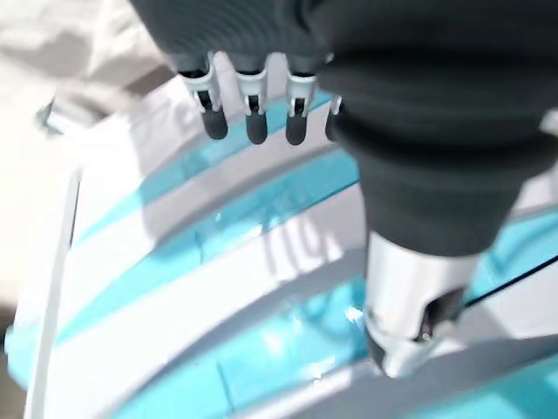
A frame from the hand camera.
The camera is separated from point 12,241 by 0.74 meters.
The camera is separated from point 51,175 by 0.65 meters.
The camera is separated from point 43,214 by 0.42 meters.
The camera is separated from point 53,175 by 0.65 meters.
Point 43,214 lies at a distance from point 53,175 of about 0.30 meters.
